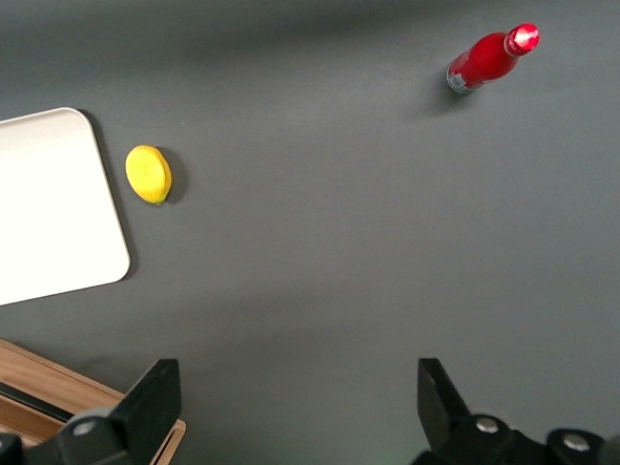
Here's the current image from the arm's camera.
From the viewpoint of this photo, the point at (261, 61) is 0.58 metres away.
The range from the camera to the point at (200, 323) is 0.65 metres.
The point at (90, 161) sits 0.61 metres from the camera.
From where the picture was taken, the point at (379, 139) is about 0.60 metres away.
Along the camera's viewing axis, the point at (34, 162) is 0.61 metres out.
